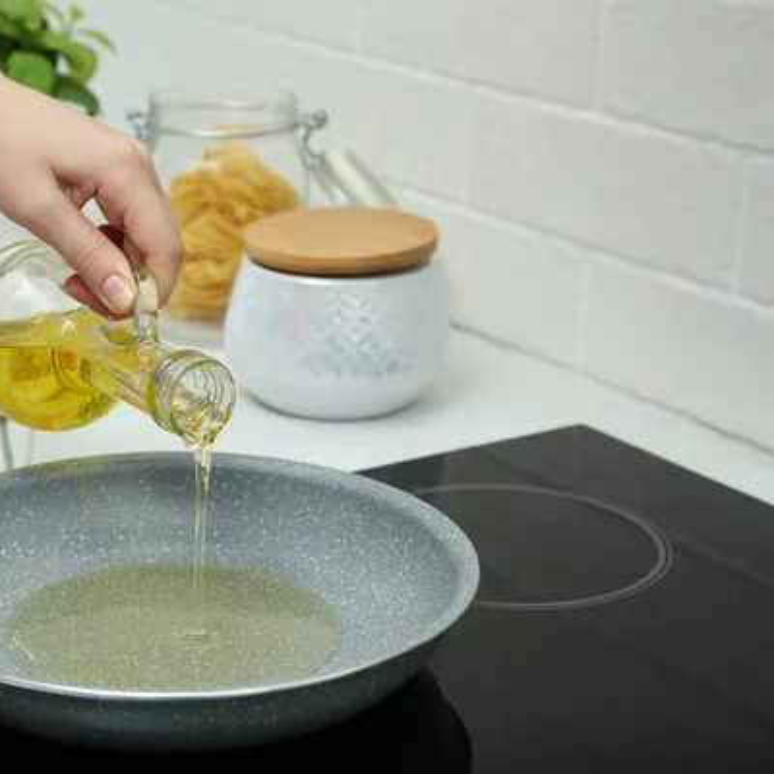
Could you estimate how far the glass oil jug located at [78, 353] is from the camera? 123.5cm.
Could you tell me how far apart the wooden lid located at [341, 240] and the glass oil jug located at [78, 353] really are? 22.0cm.
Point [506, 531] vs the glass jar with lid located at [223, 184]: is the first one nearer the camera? Yes.
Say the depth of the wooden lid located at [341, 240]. 139.9cm.
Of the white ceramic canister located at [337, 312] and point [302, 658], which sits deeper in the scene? The white ceramic canister located at [337, 312].
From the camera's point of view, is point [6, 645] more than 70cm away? Yes.
